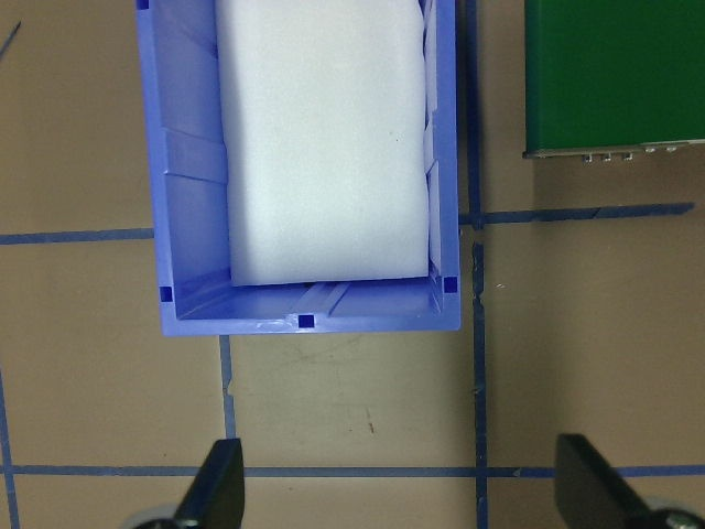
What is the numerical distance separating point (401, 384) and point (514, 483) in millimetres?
140

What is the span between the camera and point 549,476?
46.9 centimetres

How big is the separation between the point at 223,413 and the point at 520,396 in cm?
28.2

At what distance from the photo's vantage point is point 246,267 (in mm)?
439

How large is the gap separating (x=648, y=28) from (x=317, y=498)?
1.582 ft

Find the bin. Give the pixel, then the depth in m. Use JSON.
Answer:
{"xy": [181, 197], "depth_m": 0.358}

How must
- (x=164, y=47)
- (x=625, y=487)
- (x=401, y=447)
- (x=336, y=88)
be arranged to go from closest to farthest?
(x=625, y=487)
(x=164, y=47)
(x=336, y=88)
(x=401, y=447)

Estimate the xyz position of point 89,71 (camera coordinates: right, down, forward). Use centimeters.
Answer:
(-24.7, -18.0, 47.1)

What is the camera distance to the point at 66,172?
48.5 cm

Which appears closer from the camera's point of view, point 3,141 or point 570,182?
point 570,182

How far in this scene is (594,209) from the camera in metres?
0.44

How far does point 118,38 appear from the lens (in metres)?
0.46

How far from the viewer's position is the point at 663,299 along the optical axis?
44.1 cm

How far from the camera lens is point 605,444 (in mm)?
461

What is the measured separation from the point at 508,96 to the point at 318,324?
0.26m

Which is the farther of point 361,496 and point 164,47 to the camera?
point 361,496

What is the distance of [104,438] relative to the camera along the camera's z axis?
51.2cm

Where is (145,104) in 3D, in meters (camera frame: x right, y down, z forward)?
(-0.137, -0.104, 0.330)
